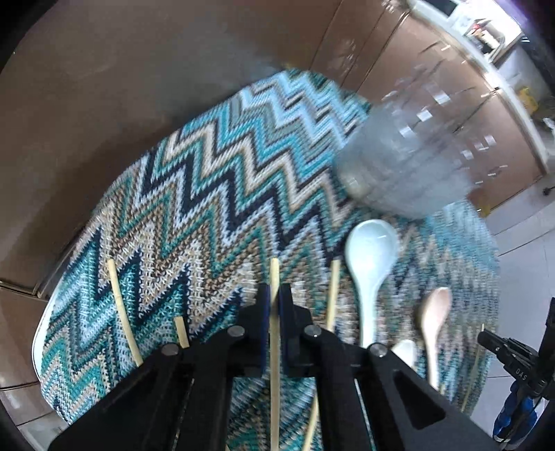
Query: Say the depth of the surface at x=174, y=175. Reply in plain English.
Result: 0.162 m, roughly.
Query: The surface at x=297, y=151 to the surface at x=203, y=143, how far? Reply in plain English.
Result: Roughly 0.094 m in a straight line.
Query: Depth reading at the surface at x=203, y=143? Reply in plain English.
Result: Close to 0.179 m.
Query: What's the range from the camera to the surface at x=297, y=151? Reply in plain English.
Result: Estimated at 0.206 m.
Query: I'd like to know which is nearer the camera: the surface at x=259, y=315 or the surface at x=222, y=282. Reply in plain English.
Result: The surface at x=259, y=315 is nearer.
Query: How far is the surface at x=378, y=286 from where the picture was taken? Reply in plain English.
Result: Roughly 0.164 m from the viewpoint.
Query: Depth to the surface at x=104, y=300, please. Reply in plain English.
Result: Somewhere near 0.112 m.
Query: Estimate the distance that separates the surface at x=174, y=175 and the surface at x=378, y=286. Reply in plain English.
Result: Roughly 0.197 m.
